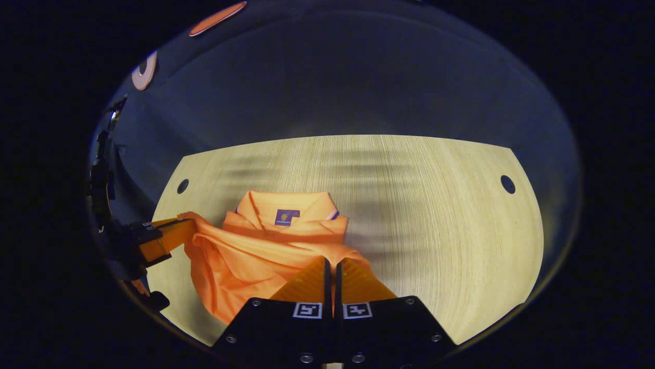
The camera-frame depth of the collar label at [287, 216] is 258 mm.
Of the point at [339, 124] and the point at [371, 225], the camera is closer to the point at [371, 225].
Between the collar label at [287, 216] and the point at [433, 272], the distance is 264 mm.
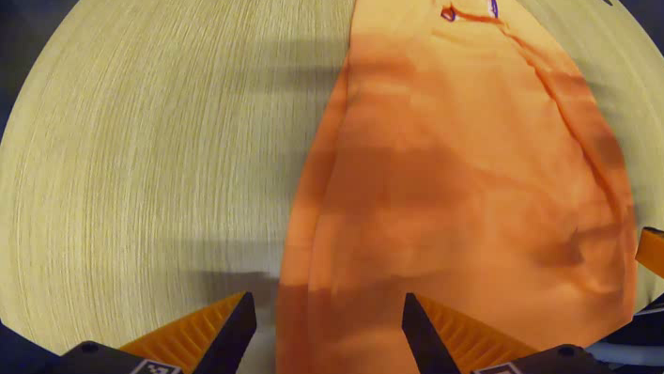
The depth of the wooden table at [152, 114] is 214 mm.
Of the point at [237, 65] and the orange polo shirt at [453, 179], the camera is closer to the orange polo shirt at [453, 179].
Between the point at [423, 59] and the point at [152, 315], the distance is 313 mm.
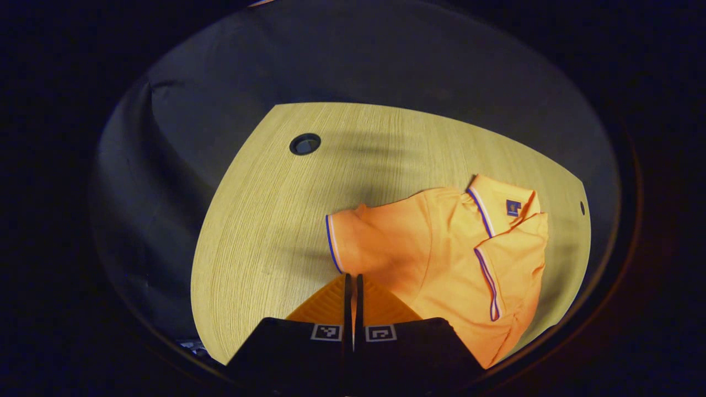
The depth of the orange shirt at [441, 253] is 197 mm.
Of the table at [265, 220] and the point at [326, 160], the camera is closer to the table at [265, 220].
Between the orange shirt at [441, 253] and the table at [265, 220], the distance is 252 mm.
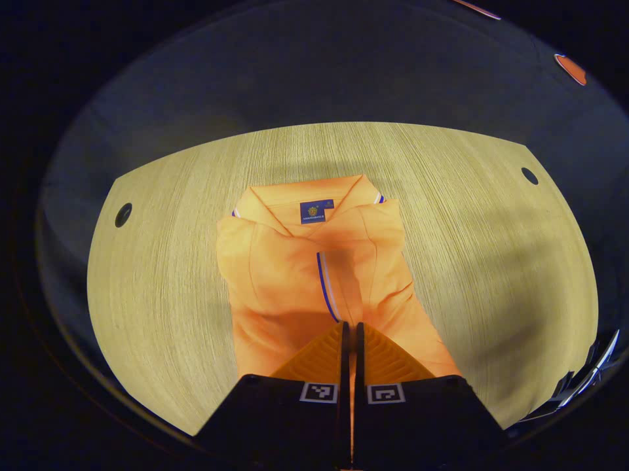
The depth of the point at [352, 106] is 289 mm.
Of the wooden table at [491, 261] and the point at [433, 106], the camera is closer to the wooden table at [491, 261].
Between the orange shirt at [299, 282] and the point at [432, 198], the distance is 203 mm.
